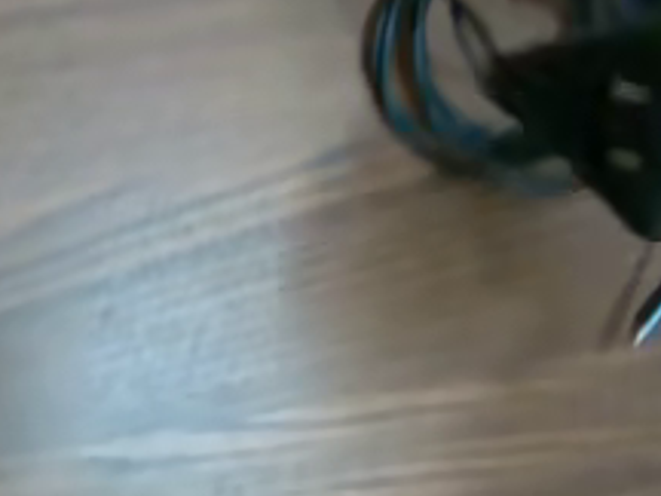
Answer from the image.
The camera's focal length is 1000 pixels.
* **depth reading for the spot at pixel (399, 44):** 525 mm.
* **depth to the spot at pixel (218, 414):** 458 mm.
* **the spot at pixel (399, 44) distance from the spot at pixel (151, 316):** 185 mm.
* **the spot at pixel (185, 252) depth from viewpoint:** 470 mm.
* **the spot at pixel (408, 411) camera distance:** 486 mm.
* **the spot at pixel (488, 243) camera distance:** 517 mm.
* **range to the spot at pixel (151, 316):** 458 mm.
